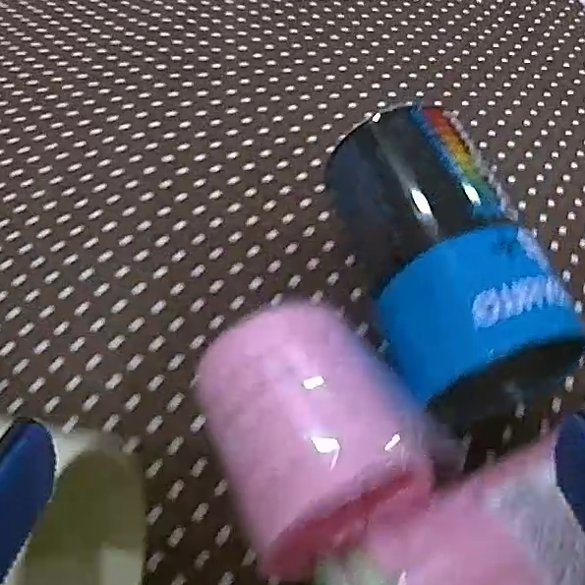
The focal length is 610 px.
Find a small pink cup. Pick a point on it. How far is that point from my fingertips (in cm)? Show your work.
Where the fingertips would meet: at (301, 409), depth: about 13.1 cm
Small pink cup: at (322, 443), depth: about 14.8 cm
Ahead = object depth - fingertip depth = 14.8 - 13.1 = 1.7 cm
Right of the fingertips: about 0.5 cm
Down from the fingertips: about 1.4 cm
Straight-line distance = sqrt(ahead^2 + right^2 + down^2) = sqrt(1.7^2 + 0.5^2 + 1.4^2) = 2.3 cm
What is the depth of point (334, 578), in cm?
13.2
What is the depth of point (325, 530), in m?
0.140
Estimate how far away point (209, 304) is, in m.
0.238
